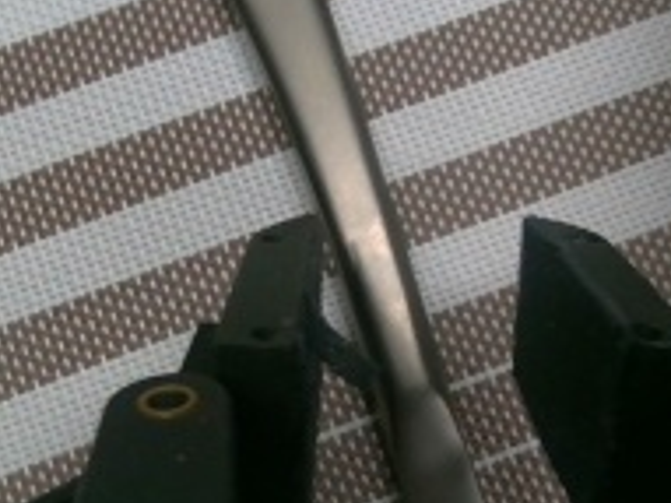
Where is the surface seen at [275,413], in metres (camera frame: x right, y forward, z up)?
(-0.006, 0.075, -0.016)

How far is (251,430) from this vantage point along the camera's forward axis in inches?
2.98

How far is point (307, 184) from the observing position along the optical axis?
0.126 m

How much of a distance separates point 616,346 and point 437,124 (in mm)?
63

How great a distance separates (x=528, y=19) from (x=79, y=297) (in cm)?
8.8

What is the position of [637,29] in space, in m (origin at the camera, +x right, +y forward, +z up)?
(0.051, 0.129, 0.037)

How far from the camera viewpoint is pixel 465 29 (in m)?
0.130

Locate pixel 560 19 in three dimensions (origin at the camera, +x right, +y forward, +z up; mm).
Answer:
(38, 130, 39)

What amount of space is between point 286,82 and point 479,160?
0.034 meters

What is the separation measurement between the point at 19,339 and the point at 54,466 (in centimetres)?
2.1

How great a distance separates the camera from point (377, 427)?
120 mm

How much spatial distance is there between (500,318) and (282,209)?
0.130ft

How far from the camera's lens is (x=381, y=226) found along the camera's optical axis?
12.3 centimetres

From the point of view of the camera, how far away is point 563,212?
125 mm

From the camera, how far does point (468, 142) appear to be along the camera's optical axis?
0.127 metres

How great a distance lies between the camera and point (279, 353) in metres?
0.073

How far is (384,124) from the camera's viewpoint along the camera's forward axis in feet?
0.418

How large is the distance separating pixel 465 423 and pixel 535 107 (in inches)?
2.10
